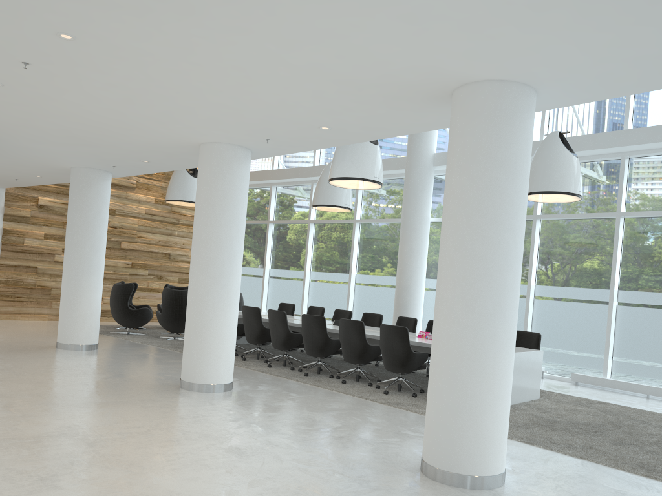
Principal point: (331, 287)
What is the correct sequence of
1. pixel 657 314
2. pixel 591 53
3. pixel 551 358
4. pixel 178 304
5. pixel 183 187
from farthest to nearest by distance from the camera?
1. pixel 183 187
2. pixel 178 304
3. pixel 551 358
4. pixel 657 314
5. pixel 591 53

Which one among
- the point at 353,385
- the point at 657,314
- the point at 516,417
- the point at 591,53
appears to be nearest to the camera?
the point at 591,53

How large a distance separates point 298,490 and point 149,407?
8.86 feet

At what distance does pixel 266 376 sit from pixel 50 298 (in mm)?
8311

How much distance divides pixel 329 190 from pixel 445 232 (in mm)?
7605

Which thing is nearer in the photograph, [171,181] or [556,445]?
[556,445]

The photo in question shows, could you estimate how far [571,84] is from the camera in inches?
169

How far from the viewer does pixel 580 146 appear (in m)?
10.5

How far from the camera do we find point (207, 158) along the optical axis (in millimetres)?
7124

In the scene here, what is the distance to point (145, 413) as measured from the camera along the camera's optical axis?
580 cm

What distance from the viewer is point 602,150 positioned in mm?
10327

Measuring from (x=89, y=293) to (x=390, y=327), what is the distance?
527 cm

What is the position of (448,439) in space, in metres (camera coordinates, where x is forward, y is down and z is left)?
(4.39, 1.16, -0.90)

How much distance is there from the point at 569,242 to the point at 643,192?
1.55 meters

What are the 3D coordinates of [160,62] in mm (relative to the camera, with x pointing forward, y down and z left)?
(4542, -1787, 1355)

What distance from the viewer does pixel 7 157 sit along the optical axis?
9392 mm

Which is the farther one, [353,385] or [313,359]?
[313,359]

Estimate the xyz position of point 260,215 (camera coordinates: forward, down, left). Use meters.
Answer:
(17.16, -2.17, 2.10)

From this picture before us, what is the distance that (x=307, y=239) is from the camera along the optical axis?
1574 cm

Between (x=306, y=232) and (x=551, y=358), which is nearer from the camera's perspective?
(x=551, y=358)

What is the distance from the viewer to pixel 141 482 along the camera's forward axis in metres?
3.91

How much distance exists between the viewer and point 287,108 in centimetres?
546

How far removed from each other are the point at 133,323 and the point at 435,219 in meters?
7.11
